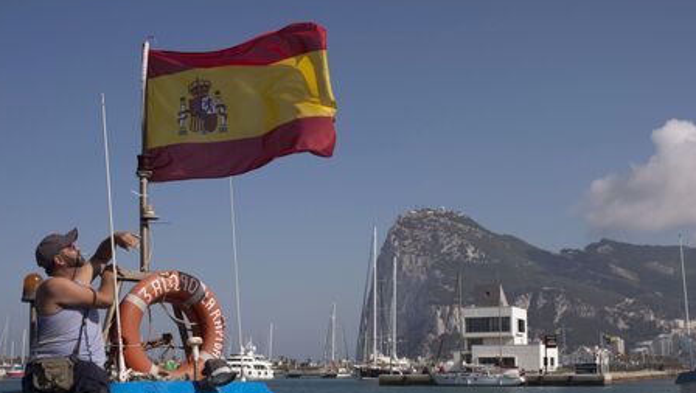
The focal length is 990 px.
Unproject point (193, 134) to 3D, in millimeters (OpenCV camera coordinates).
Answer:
(-2235, -900, 14442)

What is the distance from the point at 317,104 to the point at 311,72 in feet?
1.82

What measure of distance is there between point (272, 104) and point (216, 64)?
3.56ft

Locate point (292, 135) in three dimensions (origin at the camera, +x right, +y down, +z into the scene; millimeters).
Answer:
(-813, -894, 14688)

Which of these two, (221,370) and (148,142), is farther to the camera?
(148,142)

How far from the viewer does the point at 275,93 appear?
14.9m

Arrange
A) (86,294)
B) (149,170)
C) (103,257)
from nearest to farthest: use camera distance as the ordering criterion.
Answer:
(86,294), (103,257), (149,170)

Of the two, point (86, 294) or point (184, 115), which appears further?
point (184, 115)

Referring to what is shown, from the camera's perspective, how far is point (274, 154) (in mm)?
14554

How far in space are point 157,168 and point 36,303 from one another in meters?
5.05

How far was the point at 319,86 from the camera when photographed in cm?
1501

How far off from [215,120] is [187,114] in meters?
0.42

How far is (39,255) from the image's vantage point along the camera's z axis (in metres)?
9.58

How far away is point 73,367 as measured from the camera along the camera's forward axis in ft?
31.3

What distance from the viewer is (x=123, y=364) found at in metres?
11.6

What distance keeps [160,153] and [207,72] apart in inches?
56.2

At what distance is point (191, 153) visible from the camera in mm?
14411

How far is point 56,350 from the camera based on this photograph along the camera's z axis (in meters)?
9.54

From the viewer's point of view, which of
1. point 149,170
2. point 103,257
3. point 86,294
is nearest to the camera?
point 86,294

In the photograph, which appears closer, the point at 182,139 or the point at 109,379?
the point at 109,379

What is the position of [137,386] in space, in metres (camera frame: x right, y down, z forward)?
(-2.19, 1.97, 10.39)

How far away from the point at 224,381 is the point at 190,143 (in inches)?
182

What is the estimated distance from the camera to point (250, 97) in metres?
14.8
